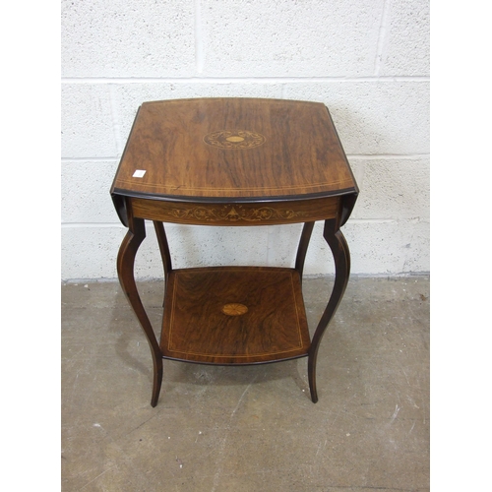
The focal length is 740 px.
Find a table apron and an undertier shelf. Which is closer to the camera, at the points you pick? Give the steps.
Table apron: at (235, 211), depth ≈ 148.8 cm
Undertier shelf: at (233, 316), depth ≈ 189.1 cm
Comparison: 148.8 < 189.1
Closer: table apron
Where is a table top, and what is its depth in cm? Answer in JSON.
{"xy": [233, 153], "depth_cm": 159.5}
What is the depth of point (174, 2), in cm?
178.3
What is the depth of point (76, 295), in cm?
221.6
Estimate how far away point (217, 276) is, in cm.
202.1
